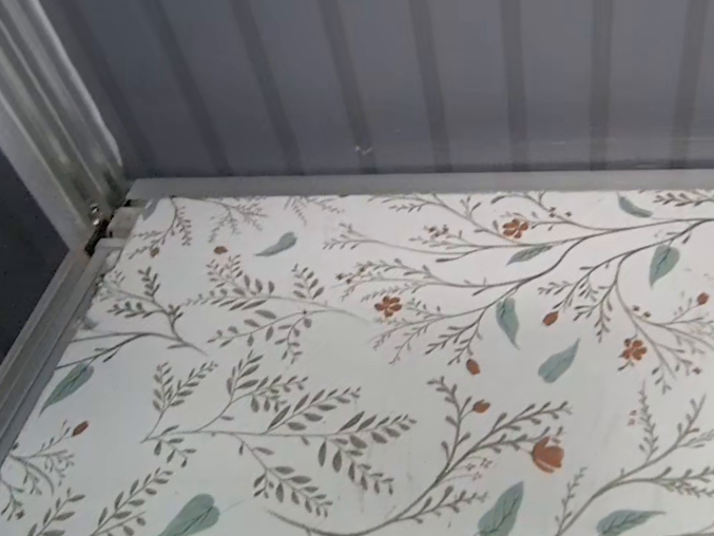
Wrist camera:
1. depth from camera for the spot at 30,138
Give it in m.
I'd estimate 0.536m.
2. depth from camera for the spot at 432,38
Give it in m.
I'd estimate 0.447m.
3. depth from camera for the spot at 468,478
Give it in m.
I'd estimate 0.345m.
4. depth from camera for the spot at 339,398
Give it in m.
I'd estimate 0.392m.
5. depth from camera for the spot at 623,59
Give it in m.
I'd estimate 0.425m.
6. depth from camera for the spot at 253,325
Give it in m.
I'd estimate 0.437m.
7. Estimate how far from the lens the spot at 535,492 is. Give it in m.
0.332m from the camera.
